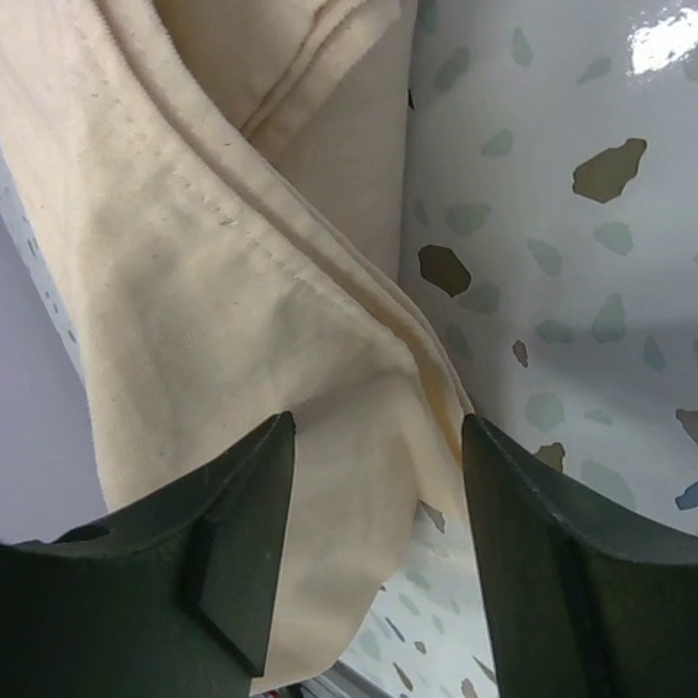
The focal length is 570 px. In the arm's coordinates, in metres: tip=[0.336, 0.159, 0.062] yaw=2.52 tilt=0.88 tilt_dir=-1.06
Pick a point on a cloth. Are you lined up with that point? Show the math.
Cloth: at (223, 306)
Spot straight below the gripper: (444, 388)
Gap right in the image ≈ -0.032 m
Gap up in the image ≈ 0.030 m
Image right, in the arm's axes = (cos(yaw), sin(yaw)) = (cos(2.52), sin(2.52)) = (-0.813, 0.582)
Image up, in the arm's axes = (-sin(yaw), cos(yaw)) = (-0.582, -0.813)
Move = gap right * image right + gap up * image up = -0.032 * (-0.813, 0.582) + 0.030 * (-0.582, -0.813) = (0.009, -0.043) m
New position = tip + move = (0.336, 0.159) + (0.009, -0.043) = (0.345, 0.116) m
Distance to move = sqrt(0.009^2 + (-0.043)^2) = 0.044 m
Lined up (within 0.02 m)? 0.044 >= 0.02, so no
